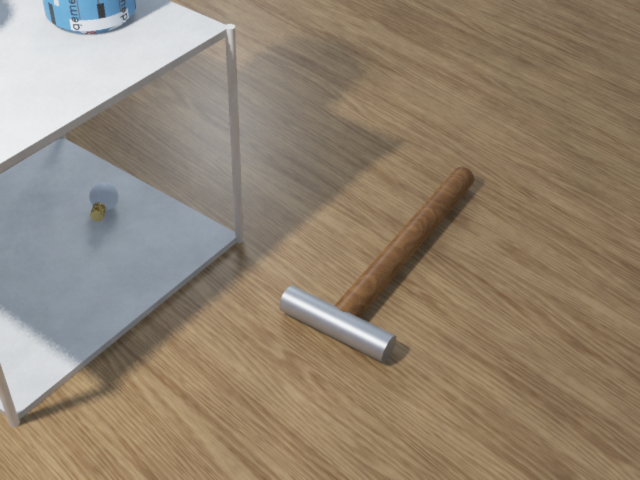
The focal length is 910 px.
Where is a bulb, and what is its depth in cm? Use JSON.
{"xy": [102, 199], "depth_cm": 92.7}
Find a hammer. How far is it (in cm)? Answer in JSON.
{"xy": [376, 278], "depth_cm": 86.3}
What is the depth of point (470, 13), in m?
1.290
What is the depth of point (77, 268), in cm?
88.6
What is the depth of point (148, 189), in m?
0.976
